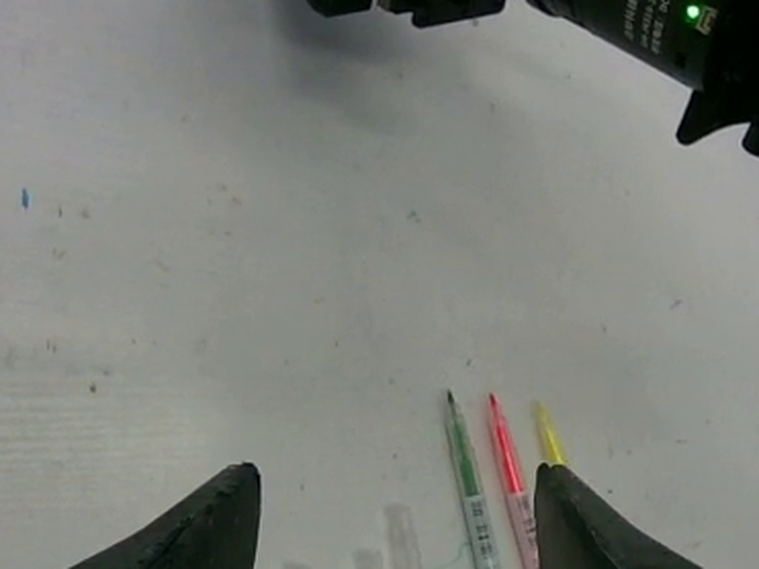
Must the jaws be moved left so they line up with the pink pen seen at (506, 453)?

Nope.

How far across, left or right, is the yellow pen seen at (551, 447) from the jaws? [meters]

Right: 0.056 meters.

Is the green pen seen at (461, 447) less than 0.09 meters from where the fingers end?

Nope.

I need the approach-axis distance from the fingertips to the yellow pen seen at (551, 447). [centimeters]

13.7 centimeters.

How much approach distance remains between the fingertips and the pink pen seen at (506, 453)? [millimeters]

122 millimeters.

